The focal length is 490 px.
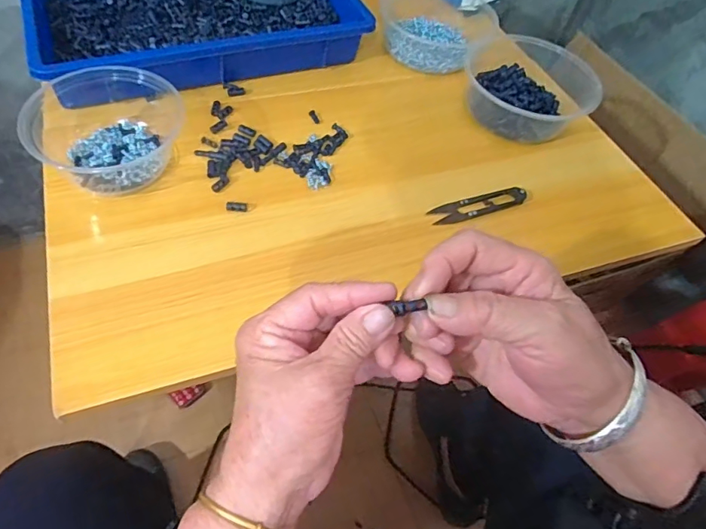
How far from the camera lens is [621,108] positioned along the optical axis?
991 millimetres

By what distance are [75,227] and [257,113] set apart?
0.224m

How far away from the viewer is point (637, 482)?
0.268 meters

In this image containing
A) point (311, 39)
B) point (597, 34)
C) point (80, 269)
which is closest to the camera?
point (80, 269)

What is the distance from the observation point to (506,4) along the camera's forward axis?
0.959 metres

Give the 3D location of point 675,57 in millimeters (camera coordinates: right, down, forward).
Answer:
(557, -366, 907)

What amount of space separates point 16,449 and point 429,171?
0.789m

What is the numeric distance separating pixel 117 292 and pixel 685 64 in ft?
3.248

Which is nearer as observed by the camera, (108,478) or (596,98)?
(108,478)

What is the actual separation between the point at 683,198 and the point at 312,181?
2.667ft

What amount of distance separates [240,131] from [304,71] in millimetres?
140

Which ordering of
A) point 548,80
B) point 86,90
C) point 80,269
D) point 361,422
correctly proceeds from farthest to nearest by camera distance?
point 361,422
point 548,80
point 86,90
point 80,269

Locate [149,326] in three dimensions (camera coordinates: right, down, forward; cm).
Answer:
(-15.8, 4.7, 36.7)

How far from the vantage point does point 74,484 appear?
0.387 meters

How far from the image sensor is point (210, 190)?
0.448 meters

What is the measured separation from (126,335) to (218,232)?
0.118 metres

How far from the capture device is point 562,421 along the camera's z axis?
265 mm

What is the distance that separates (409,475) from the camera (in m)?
0.833

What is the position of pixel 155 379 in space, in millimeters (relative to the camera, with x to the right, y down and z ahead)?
(-145, 84, 351)

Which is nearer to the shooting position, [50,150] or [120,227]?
[120,227]

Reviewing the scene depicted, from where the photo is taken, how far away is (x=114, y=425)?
82.7cm

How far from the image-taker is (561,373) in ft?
0.765

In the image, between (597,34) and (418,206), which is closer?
(418,206)
